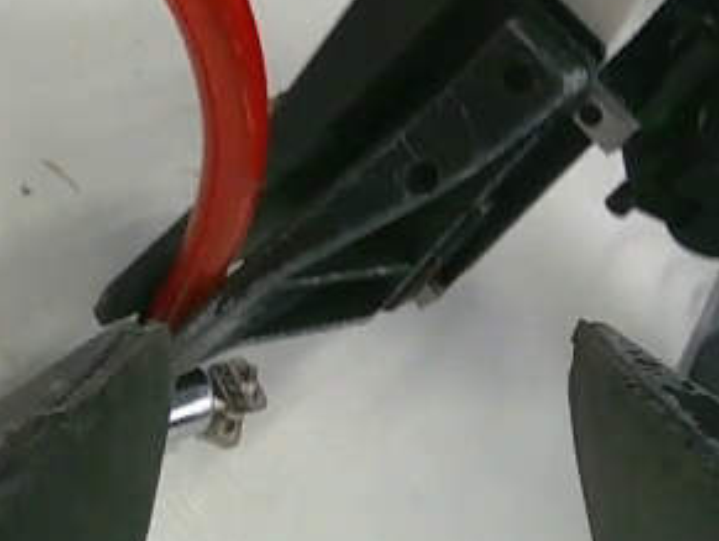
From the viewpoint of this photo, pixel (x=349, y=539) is 313 mm away.
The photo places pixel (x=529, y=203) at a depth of 262 mm.
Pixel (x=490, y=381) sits 409 mm from the camera.
